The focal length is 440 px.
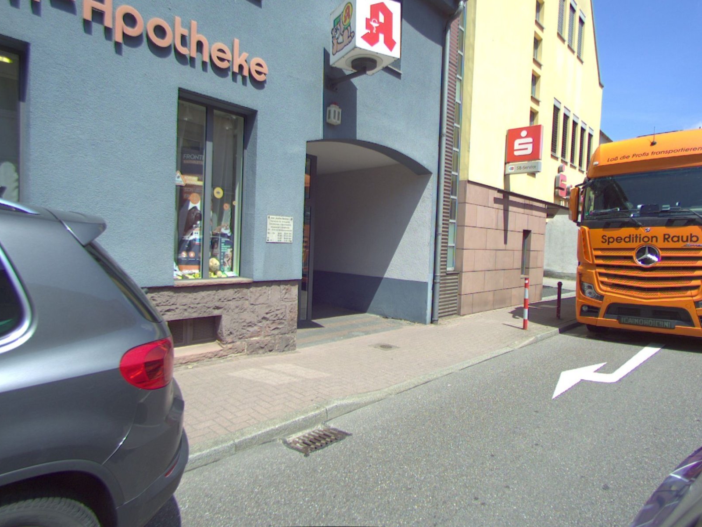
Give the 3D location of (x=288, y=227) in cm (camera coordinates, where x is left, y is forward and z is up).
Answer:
(86, 598, 47)

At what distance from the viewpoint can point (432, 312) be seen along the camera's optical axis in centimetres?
889

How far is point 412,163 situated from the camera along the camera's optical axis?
27.7 feet

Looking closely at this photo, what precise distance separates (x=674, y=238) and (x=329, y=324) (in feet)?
20.1

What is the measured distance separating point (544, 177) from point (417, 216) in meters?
6.43

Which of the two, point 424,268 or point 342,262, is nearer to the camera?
point 424,268

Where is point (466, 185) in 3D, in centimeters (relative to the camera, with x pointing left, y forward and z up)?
(-258, 983, 168)

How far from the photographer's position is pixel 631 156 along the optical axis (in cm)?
835

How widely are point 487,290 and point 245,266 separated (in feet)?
23.0

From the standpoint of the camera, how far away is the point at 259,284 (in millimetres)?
5738

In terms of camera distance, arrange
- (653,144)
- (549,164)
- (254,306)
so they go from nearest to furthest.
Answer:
(254,306) < (653,144) < (549,164)

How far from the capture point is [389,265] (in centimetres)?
945

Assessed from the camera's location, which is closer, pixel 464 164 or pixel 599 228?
pixel 599 228

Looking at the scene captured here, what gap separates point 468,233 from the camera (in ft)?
32.6

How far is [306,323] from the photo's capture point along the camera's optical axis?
26.6 feet

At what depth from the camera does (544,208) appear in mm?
13559

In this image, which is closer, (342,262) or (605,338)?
(605,338)

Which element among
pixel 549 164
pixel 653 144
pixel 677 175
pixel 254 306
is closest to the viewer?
pixel 254 306

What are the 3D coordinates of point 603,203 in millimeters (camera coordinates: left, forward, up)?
(-5529, 9766, 1263)

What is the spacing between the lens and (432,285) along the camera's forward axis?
348 inches

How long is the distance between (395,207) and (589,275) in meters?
3.98

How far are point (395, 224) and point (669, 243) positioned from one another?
4832mm

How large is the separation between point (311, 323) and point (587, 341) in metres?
5.06
